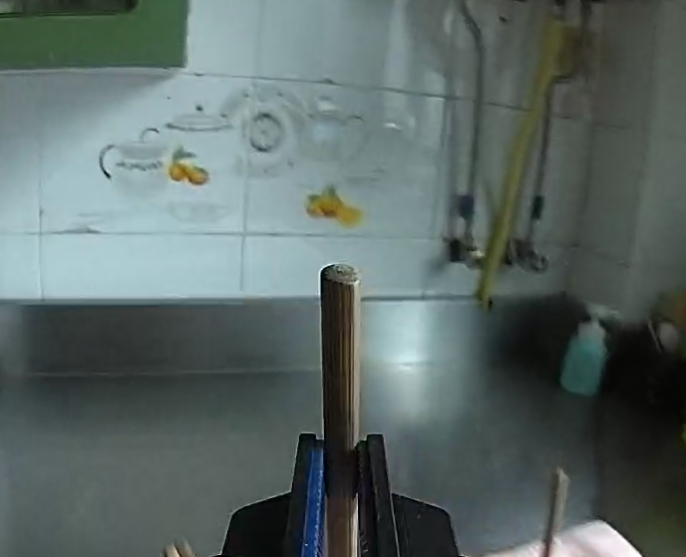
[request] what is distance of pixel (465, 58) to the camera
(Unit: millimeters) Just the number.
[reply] 996
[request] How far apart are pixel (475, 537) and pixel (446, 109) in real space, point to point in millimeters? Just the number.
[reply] 694
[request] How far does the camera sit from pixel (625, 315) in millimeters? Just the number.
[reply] 1060
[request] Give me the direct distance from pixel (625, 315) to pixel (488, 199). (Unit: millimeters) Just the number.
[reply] 338
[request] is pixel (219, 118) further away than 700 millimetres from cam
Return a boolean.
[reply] true
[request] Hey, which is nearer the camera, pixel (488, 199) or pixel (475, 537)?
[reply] pixel (475, 537)
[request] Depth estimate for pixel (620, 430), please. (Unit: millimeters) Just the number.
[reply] 906
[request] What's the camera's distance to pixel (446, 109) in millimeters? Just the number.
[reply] 1016
